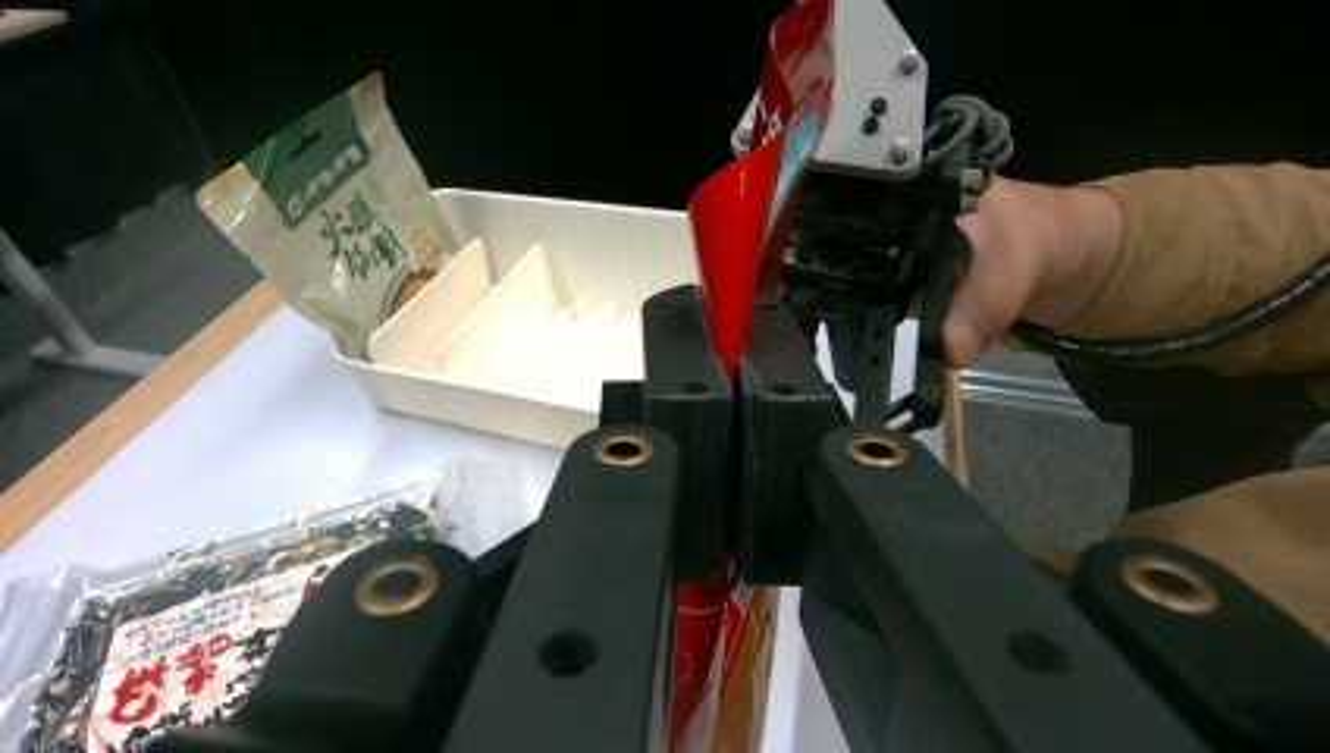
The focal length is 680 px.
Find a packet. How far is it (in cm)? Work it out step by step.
Location: (321, 205)
Endpoints: (283, 132), (404, 300)
Apparent size = √((404 - 283)² + (300 - 132)²) = 207 px
True size ≈ 11.9 cm
Depth = focal length · true size / apparent size = 680 · 11.9 / 207 = 39.1 cm
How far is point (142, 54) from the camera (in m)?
2.077
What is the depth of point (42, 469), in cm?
45.5
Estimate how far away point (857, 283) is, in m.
0.233
